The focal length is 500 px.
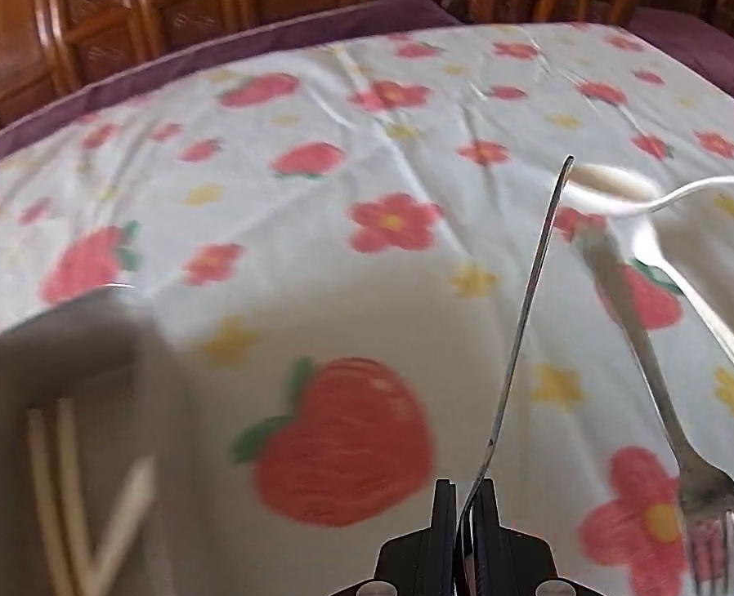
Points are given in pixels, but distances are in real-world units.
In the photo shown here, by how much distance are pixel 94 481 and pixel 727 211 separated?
41.7 centimetres

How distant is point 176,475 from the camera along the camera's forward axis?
0.551 feet

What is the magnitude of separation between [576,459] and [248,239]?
21.9 cm

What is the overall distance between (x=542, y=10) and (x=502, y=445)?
0.695 metres

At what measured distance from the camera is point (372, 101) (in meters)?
0.410

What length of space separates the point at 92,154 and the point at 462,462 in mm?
447

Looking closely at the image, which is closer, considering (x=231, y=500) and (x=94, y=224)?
(x=231, y=500)

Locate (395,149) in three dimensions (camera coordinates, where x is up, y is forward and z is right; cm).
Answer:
(10.7, 35.1, 1.7)

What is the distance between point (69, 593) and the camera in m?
0.157

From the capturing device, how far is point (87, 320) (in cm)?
21.2

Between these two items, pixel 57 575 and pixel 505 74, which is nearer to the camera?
pixel 57 575

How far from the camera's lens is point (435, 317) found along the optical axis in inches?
9.52

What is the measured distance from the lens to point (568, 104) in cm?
39.1

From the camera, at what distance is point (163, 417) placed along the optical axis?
0.578 feet

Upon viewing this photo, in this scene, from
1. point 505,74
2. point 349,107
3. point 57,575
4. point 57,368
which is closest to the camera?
point 57,575

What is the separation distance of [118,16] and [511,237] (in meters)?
1.132

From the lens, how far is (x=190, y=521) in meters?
0.164

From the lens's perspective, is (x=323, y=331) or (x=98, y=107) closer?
(x=323, y=331)

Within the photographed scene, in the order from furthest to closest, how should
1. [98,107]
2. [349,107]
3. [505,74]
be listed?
1. [98,107]
2. [505,74]
3. [349,107]

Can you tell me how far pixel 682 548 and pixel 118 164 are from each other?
18.96 inches

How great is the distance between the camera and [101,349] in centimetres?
22.6

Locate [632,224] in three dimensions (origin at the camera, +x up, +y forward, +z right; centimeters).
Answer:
(5.0, 27.4, 15.8)

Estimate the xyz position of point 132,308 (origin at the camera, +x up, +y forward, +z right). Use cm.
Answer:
(-0.1, 20.8, -10.6)
